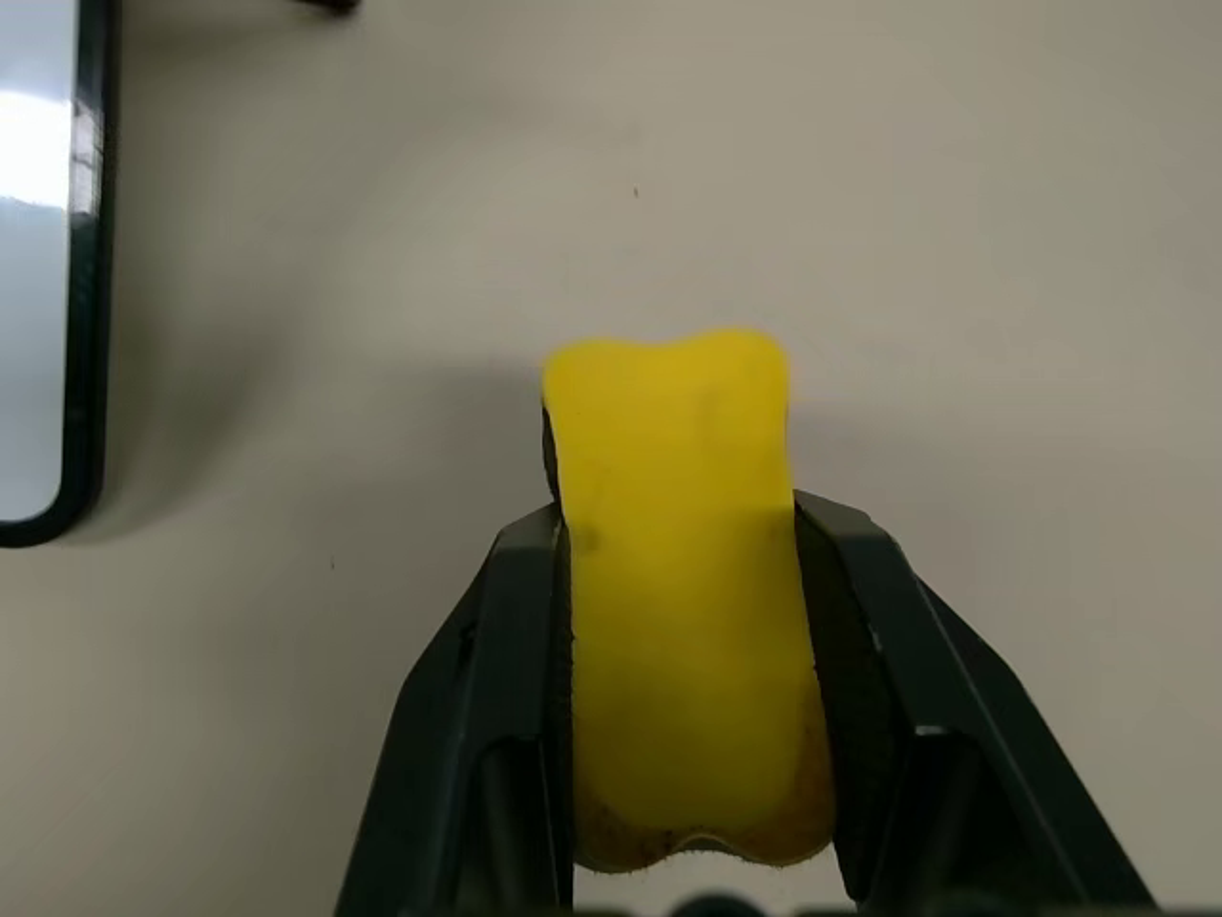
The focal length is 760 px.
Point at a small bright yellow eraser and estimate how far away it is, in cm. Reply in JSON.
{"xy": [697, 707], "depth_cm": 8.0}
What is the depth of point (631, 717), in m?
0.079
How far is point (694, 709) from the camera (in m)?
0.079
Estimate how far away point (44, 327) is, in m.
0.122
